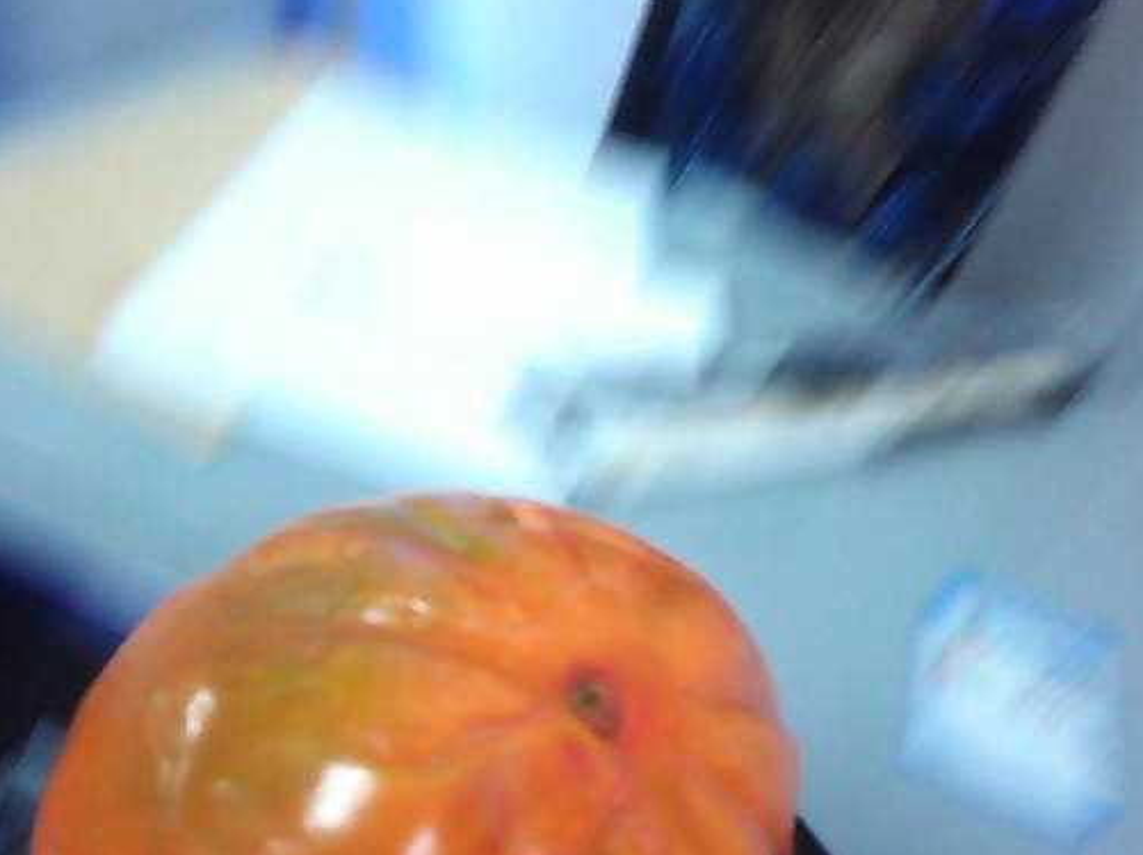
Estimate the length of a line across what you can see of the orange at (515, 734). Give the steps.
Real size ≈ 6.5 cm
Edge pixels: (71, 734), (785, 734)
Size in pixels = 785 − 71 = 714 px
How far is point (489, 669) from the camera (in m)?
0.088
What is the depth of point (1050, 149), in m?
0.589
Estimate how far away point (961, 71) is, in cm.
53.1
